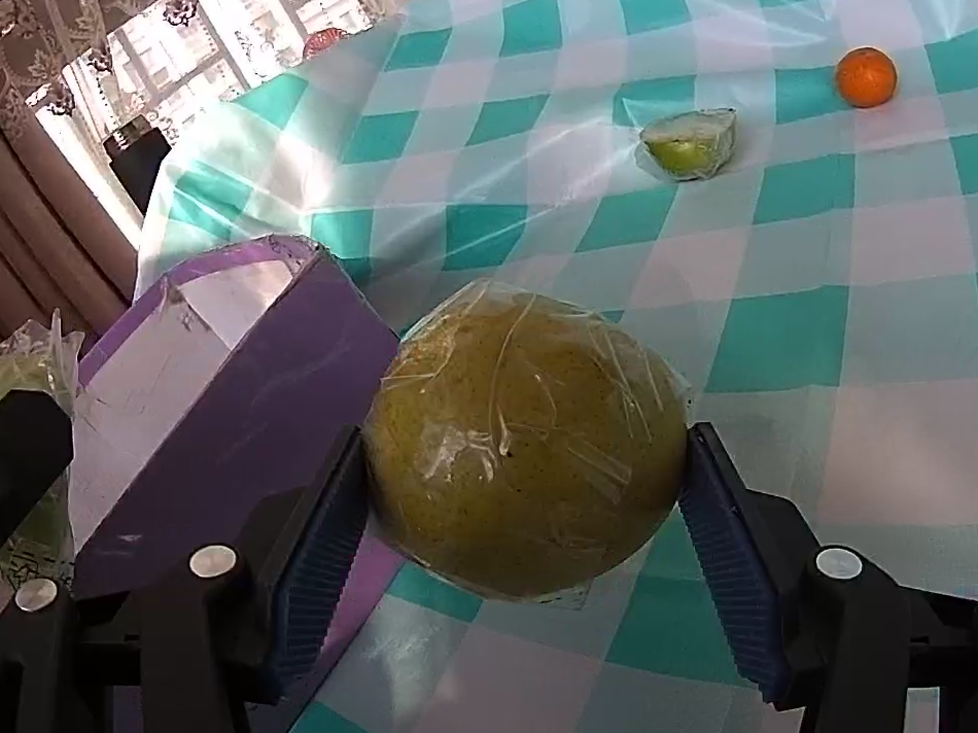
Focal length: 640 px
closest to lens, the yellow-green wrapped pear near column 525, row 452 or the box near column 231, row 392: The yellow-green wrapped pear.
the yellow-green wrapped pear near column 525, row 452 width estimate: 5.7 cm.
